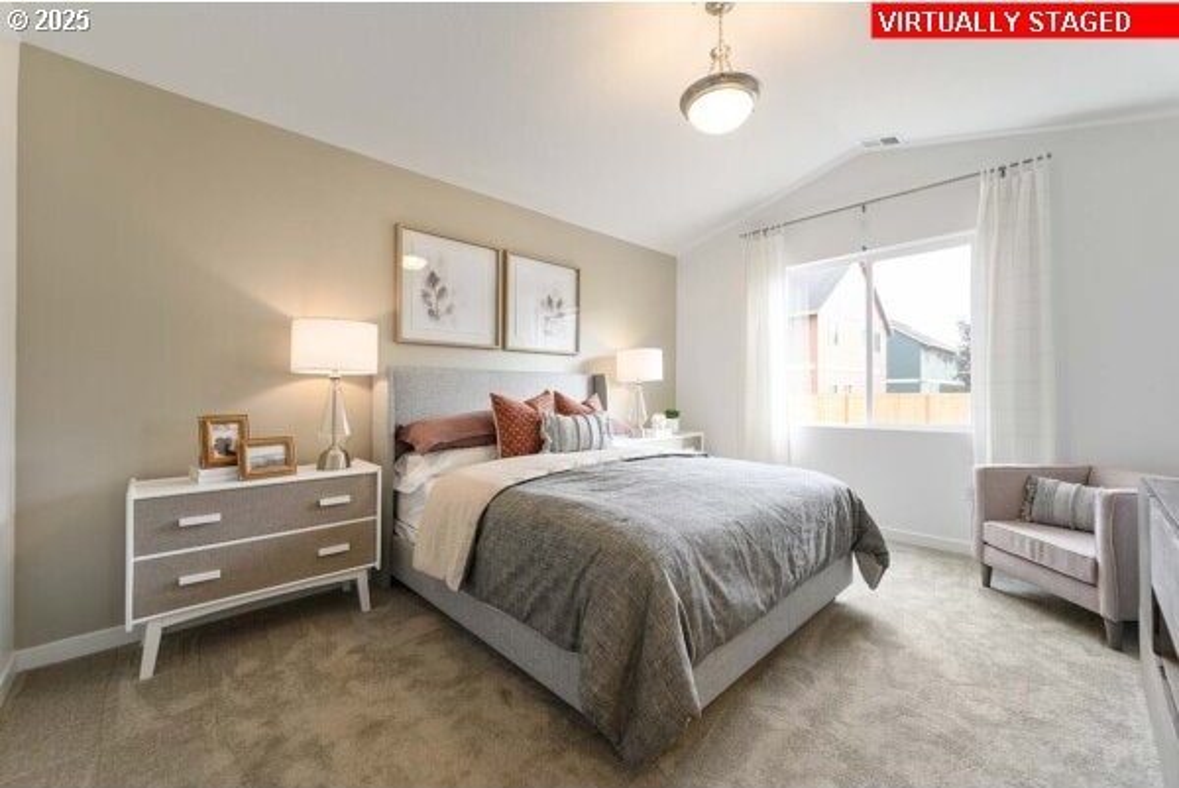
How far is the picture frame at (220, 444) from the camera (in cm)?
206.0
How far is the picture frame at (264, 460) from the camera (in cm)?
209.4
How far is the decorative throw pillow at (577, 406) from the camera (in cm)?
315.6
